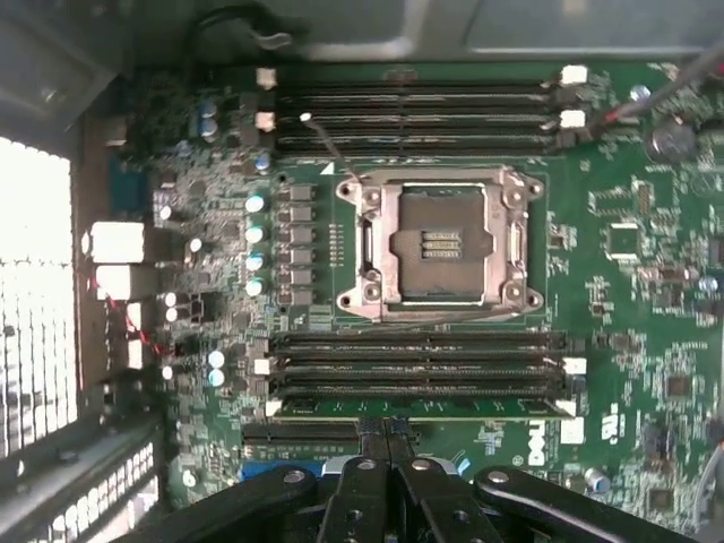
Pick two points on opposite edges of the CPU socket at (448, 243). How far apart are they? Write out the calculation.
Physical size: about 8.4 cm
Opposite edges: (356, 245), (526, 243)
Apparent size = sqrt((526 - 356)^2 + (245 - 243)^2) = 170 px
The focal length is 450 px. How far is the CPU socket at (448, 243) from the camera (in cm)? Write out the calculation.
Distance from the camera = focal length * physical size / apparent size = 450 * 8.4 / 170 = 22.2 cm
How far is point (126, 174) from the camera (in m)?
0.221
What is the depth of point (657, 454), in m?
0.225
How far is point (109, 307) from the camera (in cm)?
21.2
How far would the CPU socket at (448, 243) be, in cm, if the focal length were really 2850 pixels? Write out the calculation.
Distance from the camera = focal length * physical size / apparent size = 2850 * 8.4 / 170 = 140.8 cm
